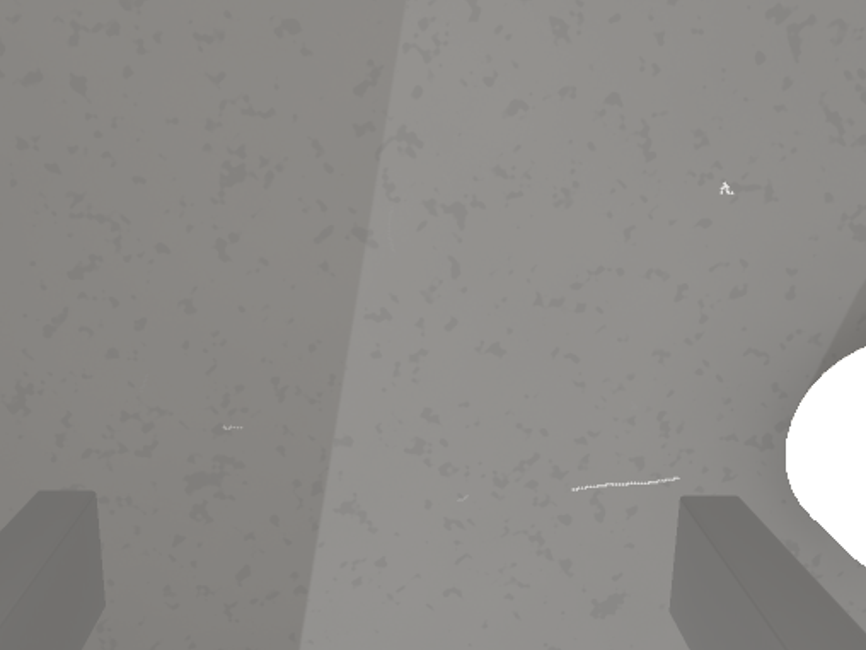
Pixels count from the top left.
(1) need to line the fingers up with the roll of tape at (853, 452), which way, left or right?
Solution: I'd say right.
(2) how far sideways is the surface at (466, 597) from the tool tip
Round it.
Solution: For the surface at (466, 597): 2 centimetres right.
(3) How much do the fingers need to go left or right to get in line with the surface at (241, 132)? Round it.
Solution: I'd say 3 centimetres left.
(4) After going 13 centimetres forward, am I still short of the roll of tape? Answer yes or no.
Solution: no
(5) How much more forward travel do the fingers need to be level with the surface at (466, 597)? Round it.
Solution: Looks like 9 centimetres.
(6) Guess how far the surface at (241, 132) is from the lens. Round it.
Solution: Maybe 19 centimetres.
